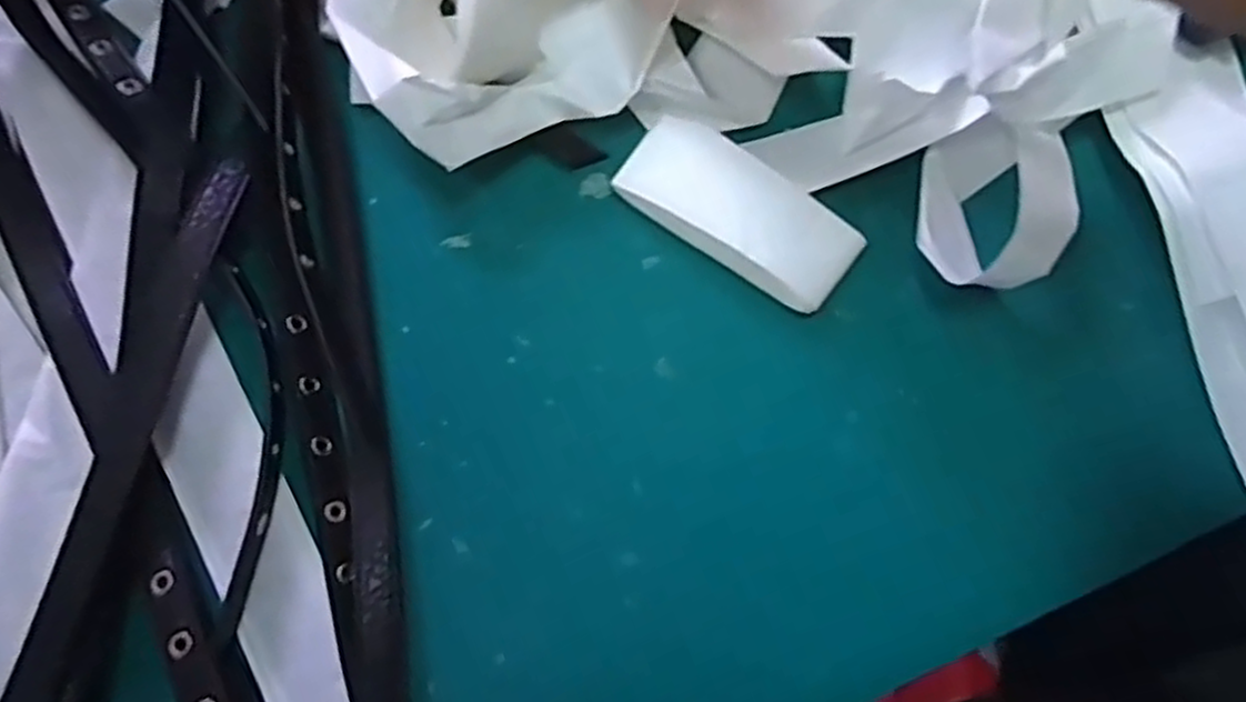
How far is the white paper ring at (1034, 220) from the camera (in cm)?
38.8
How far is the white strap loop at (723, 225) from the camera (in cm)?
39.0
